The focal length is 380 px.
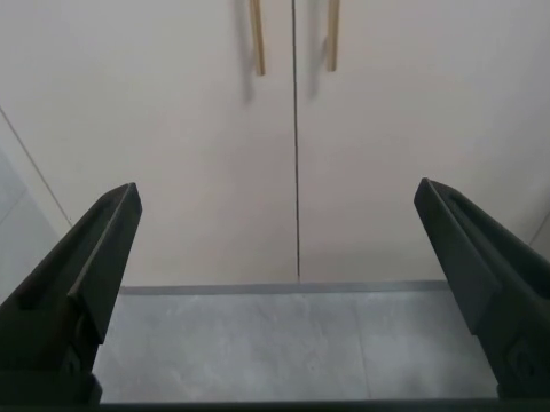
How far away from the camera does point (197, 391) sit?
2.489ft

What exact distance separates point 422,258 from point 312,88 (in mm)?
418

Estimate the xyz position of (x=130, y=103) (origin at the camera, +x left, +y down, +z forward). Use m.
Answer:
(0.196, -0.138, 0.490)

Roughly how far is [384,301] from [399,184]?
0.385 m

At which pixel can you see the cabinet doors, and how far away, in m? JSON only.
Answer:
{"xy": [403, 136], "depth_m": 0.532}

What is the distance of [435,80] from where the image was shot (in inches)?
18.67

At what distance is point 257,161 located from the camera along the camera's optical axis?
0.562 meters

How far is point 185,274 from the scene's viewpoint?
765 mm

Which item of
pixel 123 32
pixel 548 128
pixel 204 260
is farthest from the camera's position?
pixel 204 260

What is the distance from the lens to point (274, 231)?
67.4 centimetres

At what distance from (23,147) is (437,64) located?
0.587m

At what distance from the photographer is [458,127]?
0.522 meters

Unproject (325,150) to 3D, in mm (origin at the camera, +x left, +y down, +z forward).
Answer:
(-72, -81, 548)

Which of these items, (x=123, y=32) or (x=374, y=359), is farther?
(x=374, y=359)

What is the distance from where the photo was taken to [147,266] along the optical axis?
0.744 meters

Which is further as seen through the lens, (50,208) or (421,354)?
(421,354)

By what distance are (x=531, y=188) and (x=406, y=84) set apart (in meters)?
0.291

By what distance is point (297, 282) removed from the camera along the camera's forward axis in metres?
0.786
